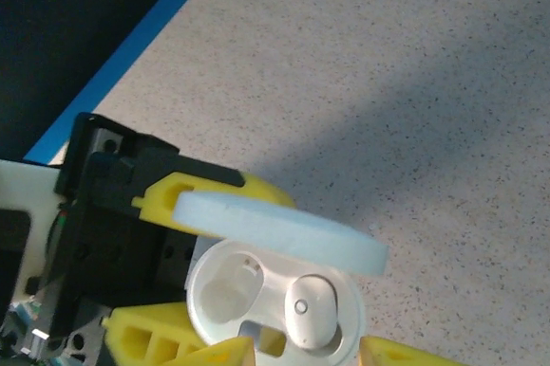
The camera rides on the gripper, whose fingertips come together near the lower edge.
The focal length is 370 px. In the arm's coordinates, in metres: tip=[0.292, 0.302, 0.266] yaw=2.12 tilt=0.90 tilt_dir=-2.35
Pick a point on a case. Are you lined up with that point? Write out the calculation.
Case: pixel (270, 342)
Going straight down, the gripper lands at: (326, 359)
Offset right in the image ~ -0.018 m
Offset up in the image ~ 0.005 m
Image right, in the arm's axes = (cos(yaw), sin(yaw)) = (cos(2.12), sin(2.12)) = (-0.522, 0.853)
Image up, in the arm's axes = (-sin(yaw), cos(yaw)) = (-0.853, -0.522)
Move = offset right * image right + offset up * image up = -0.018 * (-0.522, 0.853) + 0.005 * (-0.853, -0.522) = (0.005, -0.018) m
Goal = tip + move = (0.292, 0.302) + (0.005, -0.018) = (0.297, 0.284) m
Distance to move = sqrt(0.005**2 + (-0.018)**2) = 0.019 m
Lined up (within 0.02 m)? 0.019 < 0.02, so yes
